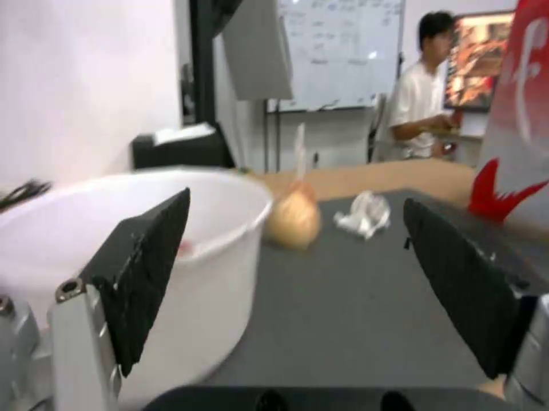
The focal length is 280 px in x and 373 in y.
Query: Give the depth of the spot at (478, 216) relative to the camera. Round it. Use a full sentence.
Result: The depth of the spot at (478, 216) is 52 centimeters.
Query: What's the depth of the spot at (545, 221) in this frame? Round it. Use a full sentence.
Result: Measured from the camera, the spot at (545, 221) is 44 centimeters away.
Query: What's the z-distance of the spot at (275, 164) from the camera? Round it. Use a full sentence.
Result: Seen from the camera, the spot at (275, 164) lies at a depth of 313 centimeters.
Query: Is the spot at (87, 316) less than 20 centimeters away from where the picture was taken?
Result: Yes
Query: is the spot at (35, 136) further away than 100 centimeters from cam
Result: No
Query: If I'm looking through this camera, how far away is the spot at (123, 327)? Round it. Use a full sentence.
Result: The spot at (123, 327) sits 8 centimeters from the camera.
